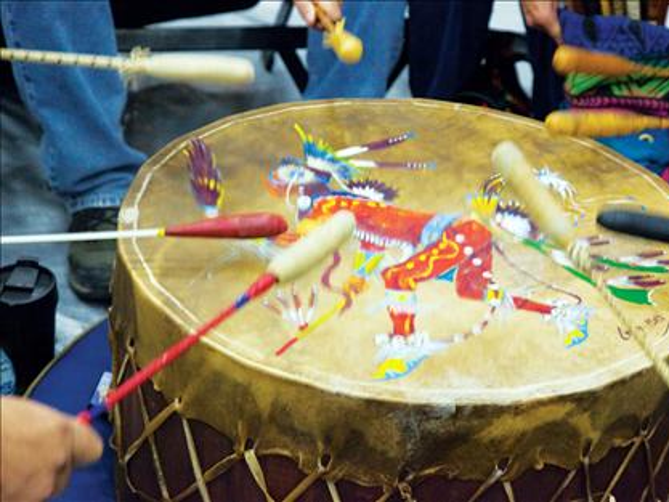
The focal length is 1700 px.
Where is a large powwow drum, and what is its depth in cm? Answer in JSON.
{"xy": [405, 318], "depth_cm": 197.1}
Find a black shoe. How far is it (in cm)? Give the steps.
Position in the image: (92, 254)
Edges: (89, 299), (95, 207)
Size in the image = √((95 - 89)² + (299 - 207)²) = 92 px
Actual size ≈ 15.0 cm
Depth = focal length × actual size / size in the image = 1700 × 15.0 / 92 = 277.2 cm
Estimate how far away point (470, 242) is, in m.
2.12
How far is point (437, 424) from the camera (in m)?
1.86
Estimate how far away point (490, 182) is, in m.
2.24
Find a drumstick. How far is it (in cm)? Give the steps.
Position in the image: (265, 283)
Edges: (82, 421), (352, 218)
Size in the image = √((352 - 82)² + (421 - 218)²) = 338 px
Actual size ≈ 36.1 cm
Depth = focal length × actual size / size in the image = 1700 × 36.1 / 338 = 181.6 cm
